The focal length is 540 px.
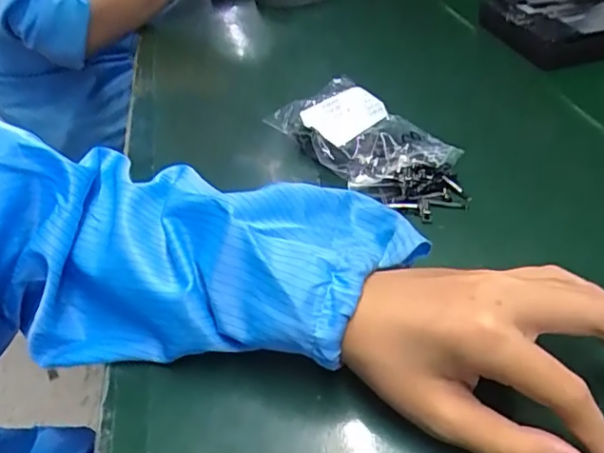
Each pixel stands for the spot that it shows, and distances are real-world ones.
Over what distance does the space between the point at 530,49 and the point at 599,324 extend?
462 millimetres

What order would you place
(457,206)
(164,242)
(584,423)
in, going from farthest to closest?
(457,206) → (164,242) → (584,423)

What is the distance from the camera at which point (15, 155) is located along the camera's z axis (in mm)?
310

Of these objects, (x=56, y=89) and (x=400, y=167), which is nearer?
(x=400, y=167)

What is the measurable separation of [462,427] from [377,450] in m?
0.045

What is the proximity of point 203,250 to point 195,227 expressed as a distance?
13 millimetres

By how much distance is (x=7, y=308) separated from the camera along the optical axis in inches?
13.57

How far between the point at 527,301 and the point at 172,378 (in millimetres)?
191

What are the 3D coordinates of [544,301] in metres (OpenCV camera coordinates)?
(0.104, 0.032, 0.230)

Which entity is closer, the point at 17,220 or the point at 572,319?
the point at 572,319

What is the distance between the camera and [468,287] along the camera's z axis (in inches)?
9.34

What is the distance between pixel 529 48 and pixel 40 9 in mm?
591

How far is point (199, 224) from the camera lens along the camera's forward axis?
11.43 inches

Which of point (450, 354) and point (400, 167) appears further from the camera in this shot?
point (400, 167)

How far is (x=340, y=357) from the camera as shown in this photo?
264mm

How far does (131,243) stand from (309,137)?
192 mm

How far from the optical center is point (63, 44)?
705mm

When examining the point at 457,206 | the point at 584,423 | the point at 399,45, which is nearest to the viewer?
the point at 584,423

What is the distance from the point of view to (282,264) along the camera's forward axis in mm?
268

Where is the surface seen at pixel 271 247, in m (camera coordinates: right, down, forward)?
(-0.015, 0.011, 0.276)

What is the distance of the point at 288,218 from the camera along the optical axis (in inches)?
11.74

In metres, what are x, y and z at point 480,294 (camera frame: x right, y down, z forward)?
(0.077, 0.029, 0.231)

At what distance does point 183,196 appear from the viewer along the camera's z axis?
0.975 feet
